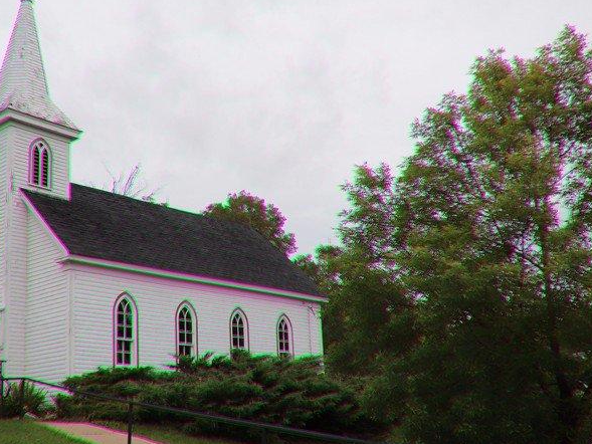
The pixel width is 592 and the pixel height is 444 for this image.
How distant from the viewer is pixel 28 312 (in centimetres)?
2188

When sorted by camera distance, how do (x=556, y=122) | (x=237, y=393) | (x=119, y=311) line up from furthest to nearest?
1. (x=119, y=311)
2. (x=237, y=393)
3. (x=556, y=122)

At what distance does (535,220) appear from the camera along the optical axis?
39.9ft

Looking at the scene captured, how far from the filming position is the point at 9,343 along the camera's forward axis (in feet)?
69.6

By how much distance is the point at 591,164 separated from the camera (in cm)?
1286

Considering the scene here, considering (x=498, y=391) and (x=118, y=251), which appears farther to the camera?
(x=118, y=251)

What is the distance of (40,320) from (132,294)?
2.78 meters

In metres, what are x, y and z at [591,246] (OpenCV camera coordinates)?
(4.73, 0.39, 12.64)

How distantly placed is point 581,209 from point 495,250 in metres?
1.73

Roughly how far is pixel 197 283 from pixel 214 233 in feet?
17.8

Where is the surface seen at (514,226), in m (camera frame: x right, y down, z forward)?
(3.46, 0.07, 12.43)

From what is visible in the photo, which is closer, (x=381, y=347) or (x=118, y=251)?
(x=381, y=347)

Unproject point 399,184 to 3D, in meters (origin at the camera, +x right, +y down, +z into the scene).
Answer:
(1.91, -0.71, 14.28)

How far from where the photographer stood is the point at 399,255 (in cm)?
1279

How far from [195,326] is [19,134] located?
8.40m

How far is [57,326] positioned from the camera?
68.1 ft

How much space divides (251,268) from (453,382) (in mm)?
16127

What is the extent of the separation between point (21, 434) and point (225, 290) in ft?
41.4

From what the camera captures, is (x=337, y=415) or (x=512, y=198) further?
(x=337, y=415)

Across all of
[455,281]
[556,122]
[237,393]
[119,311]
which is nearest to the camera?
[455,281]

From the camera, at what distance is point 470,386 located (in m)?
12.8

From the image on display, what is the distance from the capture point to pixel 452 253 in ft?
39.9

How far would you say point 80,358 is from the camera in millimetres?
20368
